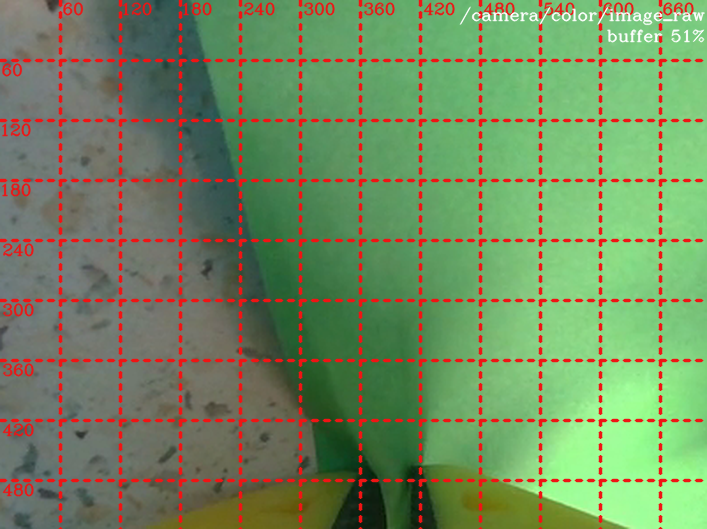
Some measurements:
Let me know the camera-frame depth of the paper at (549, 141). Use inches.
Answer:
3.3
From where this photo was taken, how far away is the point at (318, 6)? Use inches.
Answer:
2.6
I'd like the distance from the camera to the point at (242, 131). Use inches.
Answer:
2.7
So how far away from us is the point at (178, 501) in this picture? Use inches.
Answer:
3.2
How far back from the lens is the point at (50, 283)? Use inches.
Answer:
2.6
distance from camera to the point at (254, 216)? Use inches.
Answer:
2.8
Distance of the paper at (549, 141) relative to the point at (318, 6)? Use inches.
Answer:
1.3
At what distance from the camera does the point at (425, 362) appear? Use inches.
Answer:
3.4
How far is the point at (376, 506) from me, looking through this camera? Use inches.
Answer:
3.5
